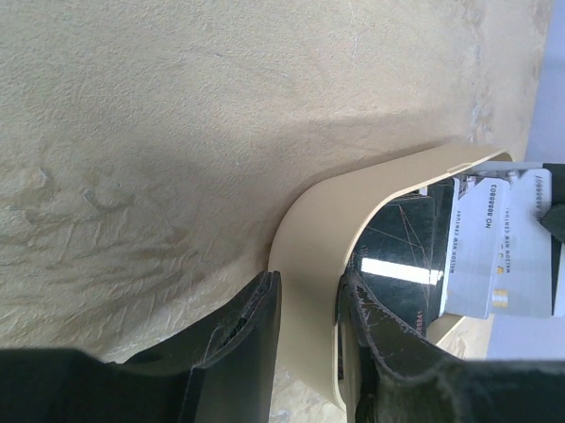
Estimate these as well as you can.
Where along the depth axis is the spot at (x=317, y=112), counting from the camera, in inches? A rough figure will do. I'd say 7 in.
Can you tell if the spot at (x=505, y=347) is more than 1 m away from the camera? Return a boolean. false
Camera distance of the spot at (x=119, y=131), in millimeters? Around 123 mm.
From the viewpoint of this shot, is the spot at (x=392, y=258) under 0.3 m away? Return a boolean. true
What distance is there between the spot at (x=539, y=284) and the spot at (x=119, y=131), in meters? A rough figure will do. I'd say 0.21 m.
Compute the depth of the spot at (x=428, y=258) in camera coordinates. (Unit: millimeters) Its depth is about 211 mm.
